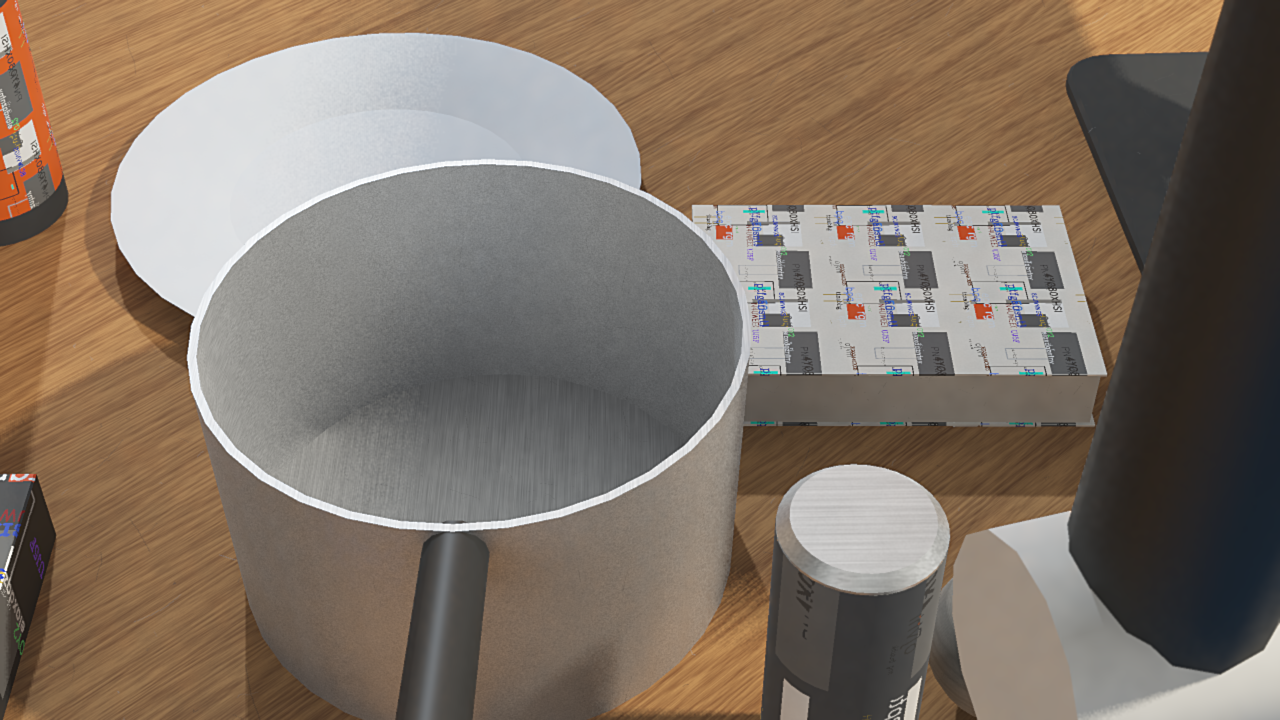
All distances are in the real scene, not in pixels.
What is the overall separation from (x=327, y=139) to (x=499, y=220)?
0.721 feet

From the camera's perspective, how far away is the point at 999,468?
74.4 cm

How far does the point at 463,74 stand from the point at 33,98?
0.730 ft

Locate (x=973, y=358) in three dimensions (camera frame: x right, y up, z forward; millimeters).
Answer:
(140, 1, 749)

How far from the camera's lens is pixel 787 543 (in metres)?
0.537

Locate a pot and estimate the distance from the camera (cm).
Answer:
[477,413], 76.2 cm

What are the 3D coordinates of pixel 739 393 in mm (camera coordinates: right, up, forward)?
(34, -12, 615)

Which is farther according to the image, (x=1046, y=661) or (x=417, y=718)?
(x=417, y=718)

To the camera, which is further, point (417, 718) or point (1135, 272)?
point (1135, 272)

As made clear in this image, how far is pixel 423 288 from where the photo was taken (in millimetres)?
743

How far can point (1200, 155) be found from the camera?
0.315 metres

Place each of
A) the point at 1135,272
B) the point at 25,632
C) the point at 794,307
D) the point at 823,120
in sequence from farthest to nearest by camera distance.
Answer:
the point at 823,120, the point at 1135,272, the point at 794,307, the point at 25,632

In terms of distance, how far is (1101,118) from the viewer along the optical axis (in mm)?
916

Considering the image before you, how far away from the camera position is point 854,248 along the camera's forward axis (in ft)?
2.638

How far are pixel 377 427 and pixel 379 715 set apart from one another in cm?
15.3

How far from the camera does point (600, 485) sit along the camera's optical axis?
0.731 meters

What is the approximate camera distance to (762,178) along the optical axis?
89.4 centimetres

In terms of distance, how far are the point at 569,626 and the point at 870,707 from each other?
109mm
